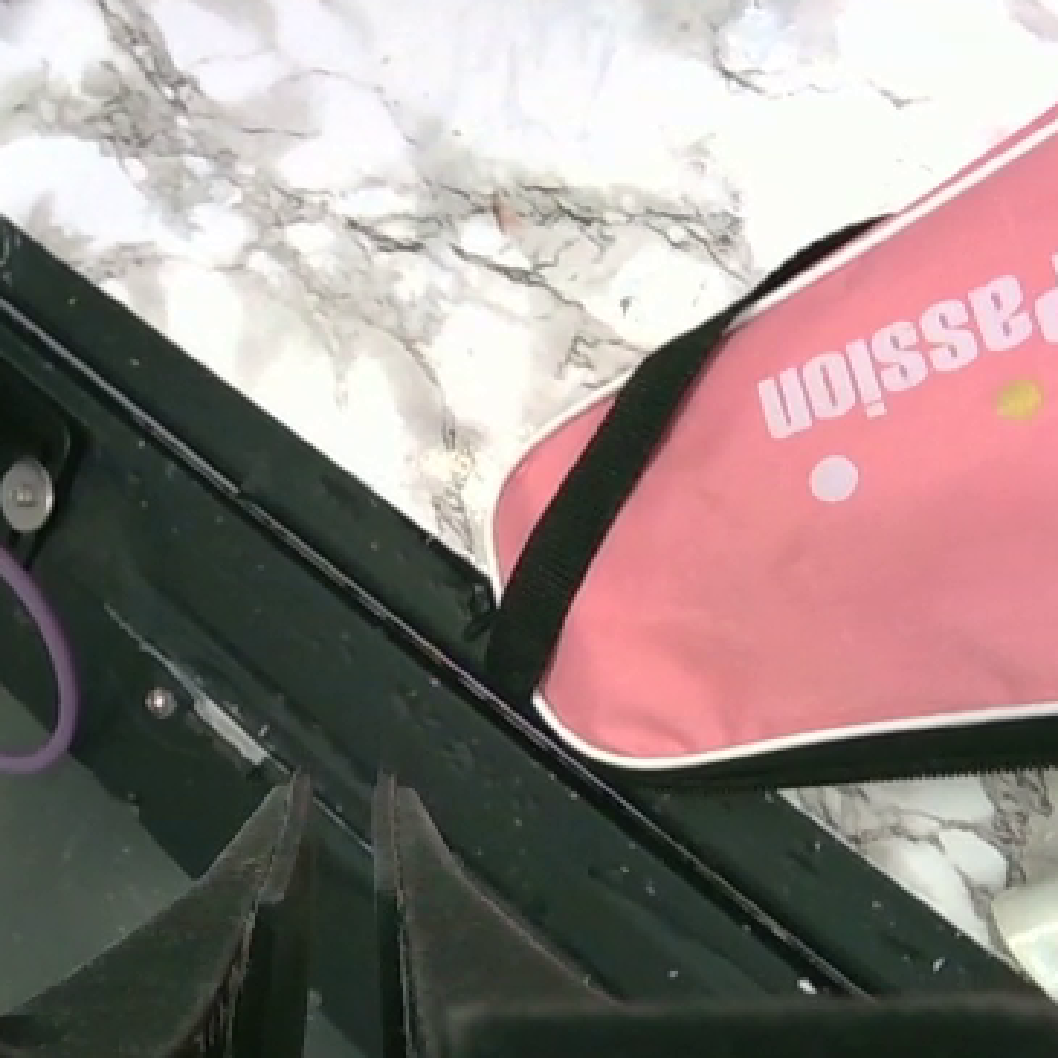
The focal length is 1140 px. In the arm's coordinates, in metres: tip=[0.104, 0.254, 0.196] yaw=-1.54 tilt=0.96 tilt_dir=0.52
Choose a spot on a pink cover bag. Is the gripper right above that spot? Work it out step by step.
Pink cover bag: at (957, 505)
Spot straight below the gripper: (718, 711)
Gap right in the picture ≈ 0.052 m
Gap up in the picture ≈ 0.046 m
Picture right, in the arm's axes = (cos(yaw), sin(yaw)) = (cos(-1.54), sin(-1.54)) = (0.031, -1.000)
Picture up, in the arm's axes = (-sin(yaw), cos(yaw)) = (1.000, 0.031)
Move = gap right × picture right + gap up × picture up = 0.052 × (0.031, -1.000) + 0.046 × (1.000, 0.031) = (0.048, -0.051) m
Goal = tip + move = (0.104, 0.254) + (0.048, -0.051) = (0.152, 0.203) m
Distance to move = √(0.048² + (-0.051)²) = 0.070 m
Lined up (within 0.02 m)? 0.070 ≥ 0.02, so no
